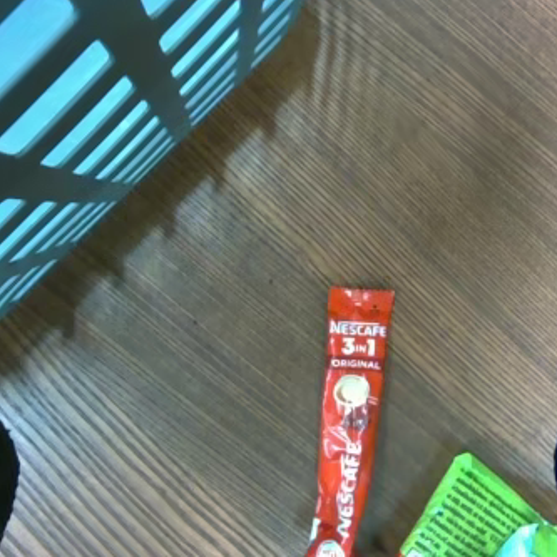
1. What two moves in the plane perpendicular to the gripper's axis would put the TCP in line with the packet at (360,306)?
right 37 mm, down 77 mm
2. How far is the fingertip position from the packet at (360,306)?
194 mm
